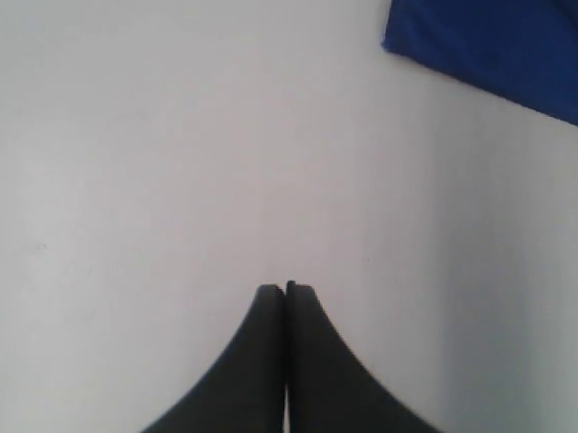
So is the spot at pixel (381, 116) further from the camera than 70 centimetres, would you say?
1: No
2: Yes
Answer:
1
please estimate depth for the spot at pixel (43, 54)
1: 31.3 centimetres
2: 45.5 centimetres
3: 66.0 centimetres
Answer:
1
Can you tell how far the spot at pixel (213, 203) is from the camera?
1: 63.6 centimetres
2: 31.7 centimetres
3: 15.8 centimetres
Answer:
2
